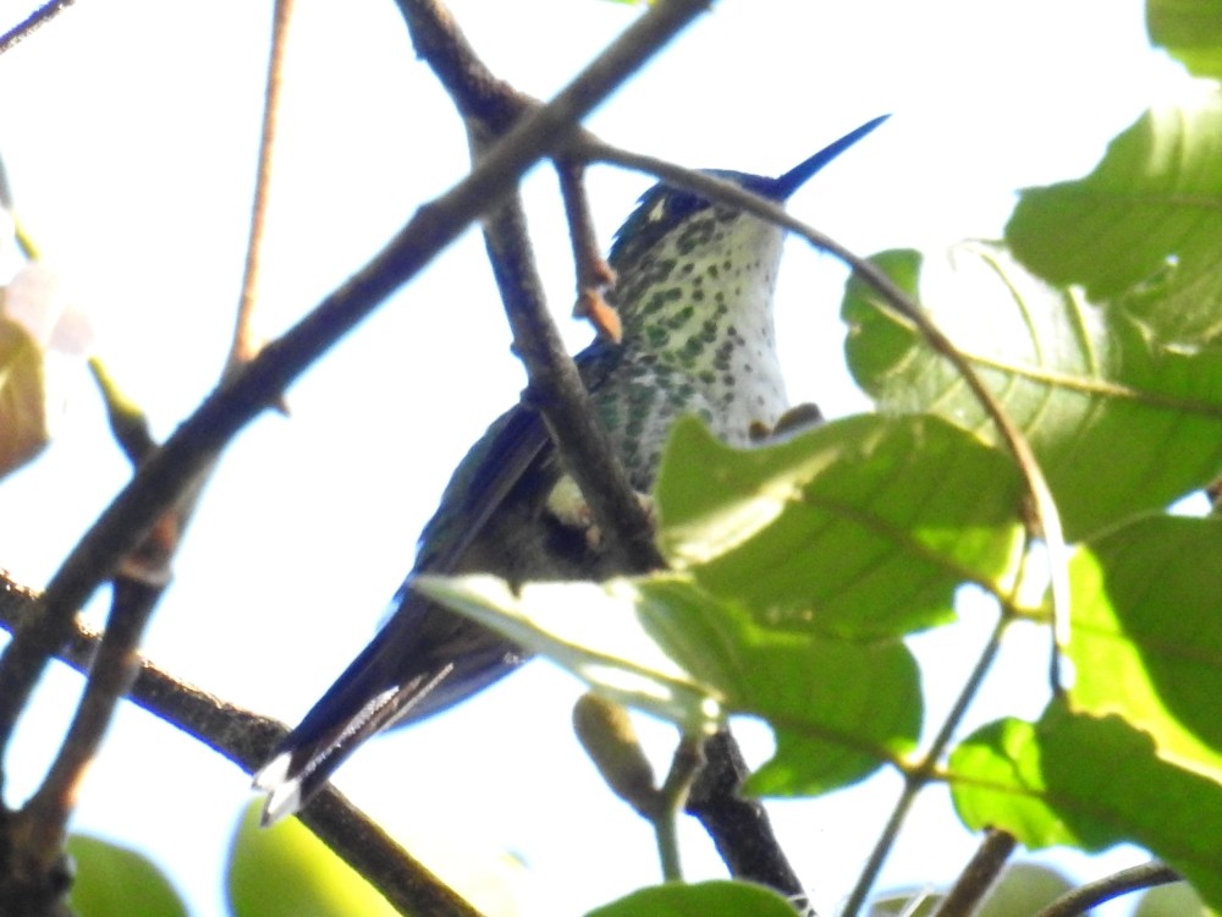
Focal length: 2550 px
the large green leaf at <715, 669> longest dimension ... 0.055 metres
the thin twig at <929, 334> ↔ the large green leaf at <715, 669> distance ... 0.043 metres
